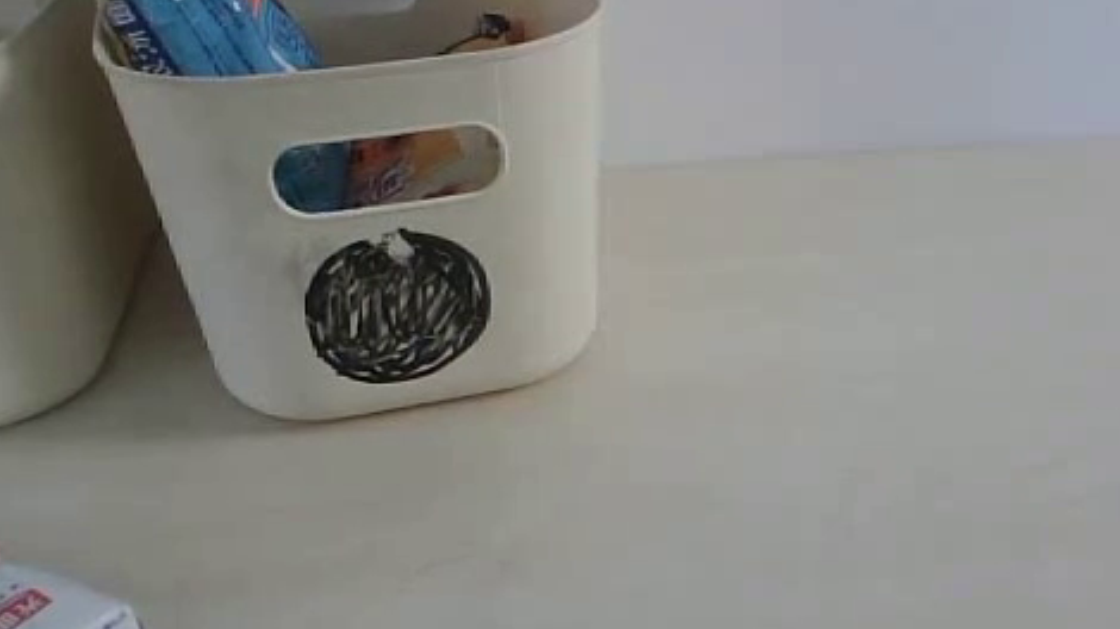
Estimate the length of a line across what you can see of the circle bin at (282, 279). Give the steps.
Physical size ≈ 15.9 cm
Opposite edges: (144, 165), (599, 165)
Apparent size = 599 - 144 = 455 px
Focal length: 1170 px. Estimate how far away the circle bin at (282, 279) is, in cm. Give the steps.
Distance from the camera = focal length * physical size / apparent size = 1170 * 15.9 / 455 = 40.9 cm
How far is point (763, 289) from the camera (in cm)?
55.1
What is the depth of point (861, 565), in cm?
39.6
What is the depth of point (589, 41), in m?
0.412
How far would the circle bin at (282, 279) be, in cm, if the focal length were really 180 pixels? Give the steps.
Distance from the camera = focal length * physical size / apparent size = 180 * 15.9 / 455 = 6.3 cm
